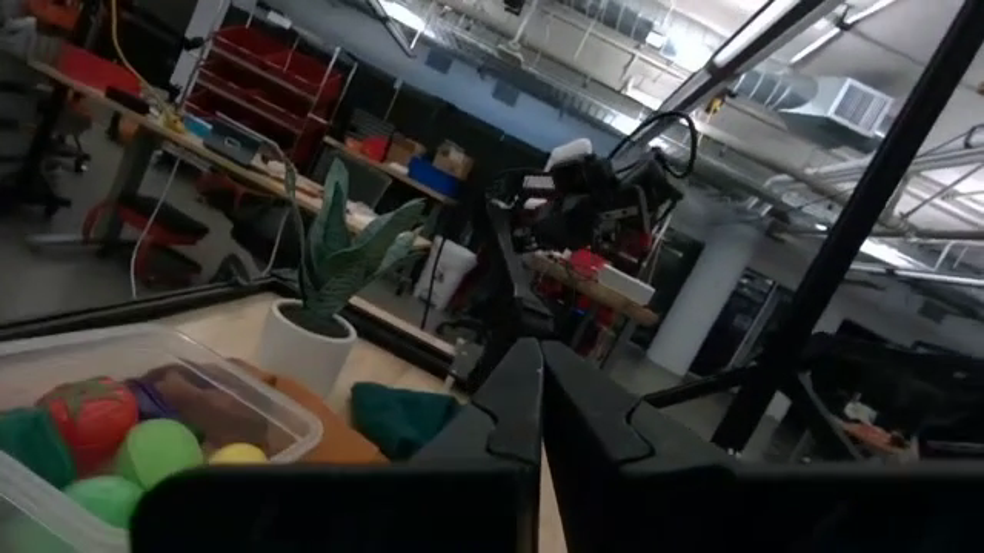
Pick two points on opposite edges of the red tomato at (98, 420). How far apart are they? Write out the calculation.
Physical span ≈ 5.2 cm
Endpoints: (76, 382), (115, 450)
Span in the image = √((115 − 76)² + (450 − 382)²) = 78 px
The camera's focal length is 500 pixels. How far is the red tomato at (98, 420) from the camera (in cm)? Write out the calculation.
Distance = focal length × physical span ÷ span in the image = 500 × 5.2 ÷ 78 = 33.3 cm
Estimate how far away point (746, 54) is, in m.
3.083
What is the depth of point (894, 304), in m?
4.725
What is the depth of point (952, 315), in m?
4.627
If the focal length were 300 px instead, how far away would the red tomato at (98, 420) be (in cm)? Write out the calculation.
Distance = focal length × physical span ÷ span in the image = 300 × 5.2 ÷ 78 = 20.0 cm
